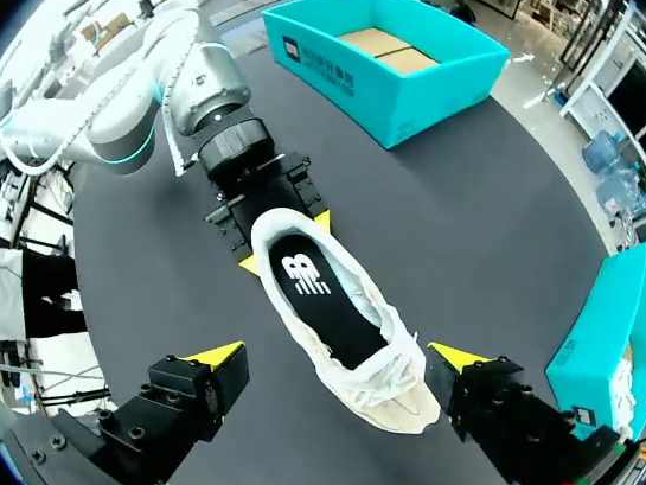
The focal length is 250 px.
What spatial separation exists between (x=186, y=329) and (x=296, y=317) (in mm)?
179

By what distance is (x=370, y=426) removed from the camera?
0.246 meters

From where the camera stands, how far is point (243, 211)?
0.293 metres

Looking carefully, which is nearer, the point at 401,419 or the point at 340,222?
the point at 401,419

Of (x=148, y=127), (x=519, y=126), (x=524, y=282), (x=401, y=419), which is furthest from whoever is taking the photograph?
(x=519, y=126)

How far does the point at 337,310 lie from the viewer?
0.857 feet

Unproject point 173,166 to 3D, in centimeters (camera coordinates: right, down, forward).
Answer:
(-27.9, -14.4, 39.0)

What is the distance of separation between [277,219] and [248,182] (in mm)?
66

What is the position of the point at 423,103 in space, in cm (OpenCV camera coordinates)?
(13.5, -19.4, 28.5)

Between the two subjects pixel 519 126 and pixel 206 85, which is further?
pixel 519 126

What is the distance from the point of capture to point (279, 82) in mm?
425

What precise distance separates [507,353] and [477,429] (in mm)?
297

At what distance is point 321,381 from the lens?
0.270 metres

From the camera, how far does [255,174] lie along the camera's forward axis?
247 mm

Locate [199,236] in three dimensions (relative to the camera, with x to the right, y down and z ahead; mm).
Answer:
(-184, -11, 341)

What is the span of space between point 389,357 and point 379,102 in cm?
29.8

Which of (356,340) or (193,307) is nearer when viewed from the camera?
(356,340)

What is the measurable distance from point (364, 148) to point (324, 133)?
0.231 feet

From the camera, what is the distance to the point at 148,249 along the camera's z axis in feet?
1.136

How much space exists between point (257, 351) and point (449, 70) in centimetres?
44.2

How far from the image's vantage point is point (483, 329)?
0.876 feet

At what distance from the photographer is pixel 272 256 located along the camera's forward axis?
276mm

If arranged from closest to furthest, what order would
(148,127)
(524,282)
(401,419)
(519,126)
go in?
(401,419)
(148,127)
(524,282)
(519,126)
